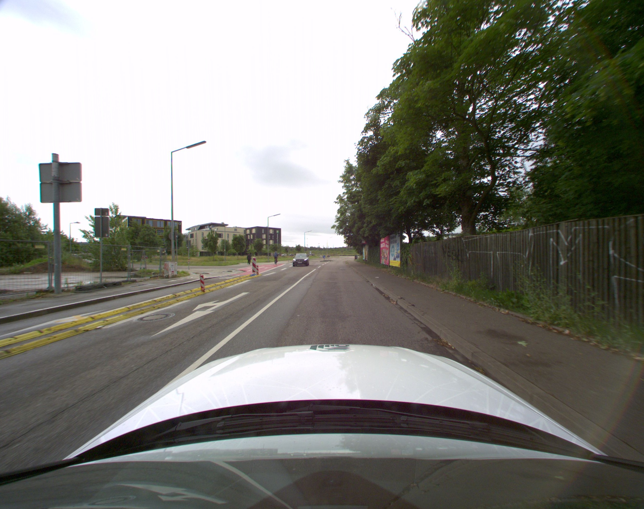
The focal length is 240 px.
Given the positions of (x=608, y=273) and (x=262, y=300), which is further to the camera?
(x=262, y=300)

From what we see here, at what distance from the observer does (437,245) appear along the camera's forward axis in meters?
11.0

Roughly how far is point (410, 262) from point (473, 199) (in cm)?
532

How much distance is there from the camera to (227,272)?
72.3ft

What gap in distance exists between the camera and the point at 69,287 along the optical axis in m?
9.75

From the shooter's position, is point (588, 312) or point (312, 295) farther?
point (312, 295)

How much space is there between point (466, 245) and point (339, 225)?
69.2 ft

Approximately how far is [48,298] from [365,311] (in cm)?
1098

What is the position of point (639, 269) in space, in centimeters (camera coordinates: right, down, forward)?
(490, 25, 378)

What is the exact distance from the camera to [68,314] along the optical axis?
6.64 metres

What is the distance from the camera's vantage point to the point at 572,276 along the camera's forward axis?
4.82 metres

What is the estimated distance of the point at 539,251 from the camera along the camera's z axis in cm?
562

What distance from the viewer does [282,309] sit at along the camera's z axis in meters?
6.50

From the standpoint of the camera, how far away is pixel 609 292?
4.18 meters

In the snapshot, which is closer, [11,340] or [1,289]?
[11,340]

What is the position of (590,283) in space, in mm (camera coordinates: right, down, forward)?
(4942, 561, 4516)

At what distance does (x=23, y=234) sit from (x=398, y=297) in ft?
145

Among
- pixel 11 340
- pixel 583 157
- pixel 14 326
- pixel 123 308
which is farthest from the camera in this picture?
pixel 123 308

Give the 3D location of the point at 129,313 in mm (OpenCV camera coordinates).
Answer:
(-5023, 1516, 6151)

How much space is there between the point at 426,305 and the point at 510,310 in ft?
5.85

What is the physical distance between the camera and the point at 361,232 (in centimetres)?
1755

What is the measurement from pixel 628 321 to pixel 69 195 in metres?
15.6

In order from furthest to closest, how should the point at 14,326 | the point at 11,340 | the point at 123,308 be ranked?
1. the point at 123,308
2. the point at 14,326
3. the point at 11,340
